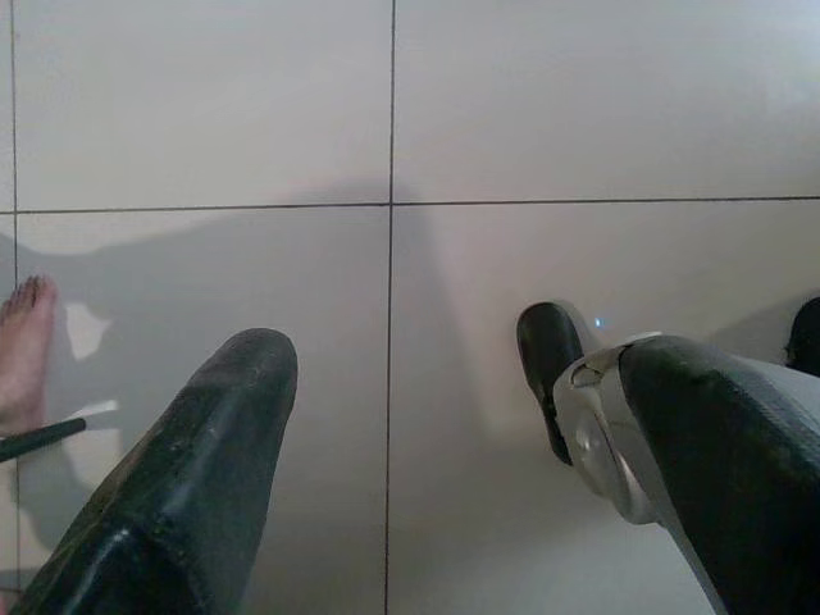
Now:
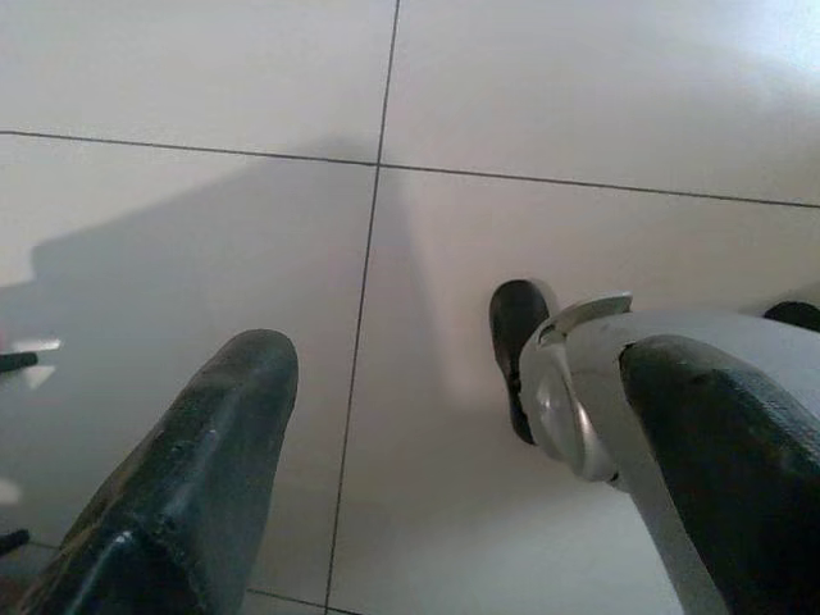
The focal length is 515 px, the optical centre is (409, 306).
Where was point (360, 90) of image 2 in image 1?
[367, 130]
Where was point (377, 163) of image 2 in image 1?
[389, 202]
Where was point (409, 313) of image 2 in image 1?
[438, 347]
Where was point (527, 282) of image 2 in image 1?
[552, 304]
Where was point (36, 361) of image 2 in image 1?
[85, 426]
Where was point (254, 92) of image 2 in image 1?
[264, 144]
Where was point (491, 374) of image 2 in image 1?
[526, 403]
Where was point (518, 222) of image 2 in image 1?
[538, 245]
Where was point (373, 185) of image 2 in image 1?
[388, 224]
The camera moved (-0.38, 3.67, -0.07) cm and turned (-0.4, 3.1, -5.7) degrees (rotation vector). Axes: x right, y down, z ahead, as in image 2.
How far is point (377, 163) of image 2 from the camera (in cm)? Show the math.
In image 1: (389, 202)
Lens distortion: small
Corrected for the turn = (389, 202) rotated by (0.4, -3.1, 5.7) degrees = (372, 195)
Disparity in y = 195 − 163 = 32 px
Pixels from centre = 195 − 306 = -111 px
Depth = (focal length × move down − pixels from centre × move ahead) ÷ disparity = (515 × 3.67 − (-111) × (-0.07)) ÷ 32 = (1890.05 − 7.77) ÷ 32 = 1882.28 ÷ 32 = 58.8 cm
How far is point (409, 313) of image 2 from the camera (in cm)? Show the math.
In image 1: (438, 347)
Lens distortion: small
Corrected for the turn = (438, 347) rotated by (0.4, -3.1, 5.7) degrees = (406, 345)
Disparity in y = 345 − 313 = 32 px
Pixels from centre = 345 − 306 = 39 px
Depth = (focal length × move down − pixels from centre × move ahead) ÷ disparity = (515 × 3.67 − 39 × (-0.07)) ÷ 32 = (1890.05 − (-2.73)) ÷ 32 = 1892.78 ÷ 32 = 59.1 cm
